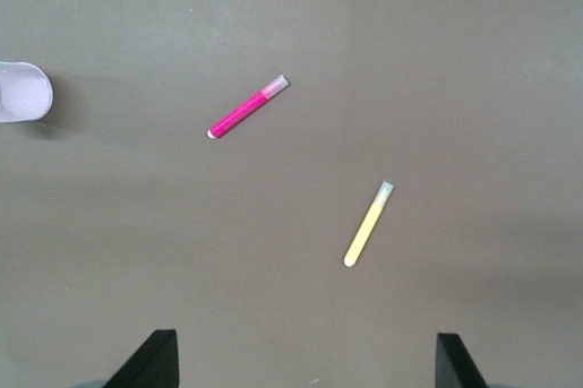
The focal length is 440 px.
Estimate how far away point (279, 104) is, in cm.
59.6
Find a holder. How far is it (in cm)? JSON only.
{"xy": [16, 93], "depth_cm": 55.1}
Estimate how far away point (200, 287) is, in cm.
65.5
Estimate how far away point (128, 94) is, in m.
0.61
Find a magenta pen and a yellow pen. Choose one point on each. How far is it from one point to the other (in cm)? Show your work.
Magenta pen: at (247, 106), depth ≈ 59.5 cm
Yellow pen: at (369, 224), depth ≈ 60.9 cm
Gap in the image plane ≈ 23.2 cm
Depth gap = 60.9 - 59.5 = 1.4 cm
Straight-line distance = sqrt(gap in the image plane^2 + depth gap^2) = sqrt(23.2^2 + 1.4^2) = 23.2 cm
